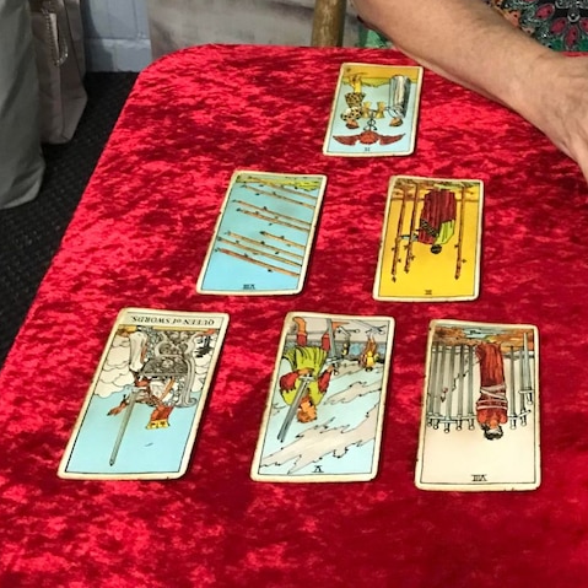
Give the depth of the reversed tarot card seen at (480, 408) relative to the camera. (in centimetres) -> 93.3 cm
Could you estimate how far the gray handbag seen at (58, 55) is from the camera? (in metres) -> 2.145 m
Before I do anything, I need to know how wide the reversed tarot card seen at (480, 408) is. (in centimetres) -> 6.8 cm
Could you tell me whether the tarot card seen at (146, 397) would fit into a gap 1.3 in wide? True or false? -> False
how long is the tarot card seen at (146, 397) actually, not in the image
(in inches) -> 4.4 in
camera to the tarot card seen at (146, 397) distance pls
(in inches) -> 36.6 in
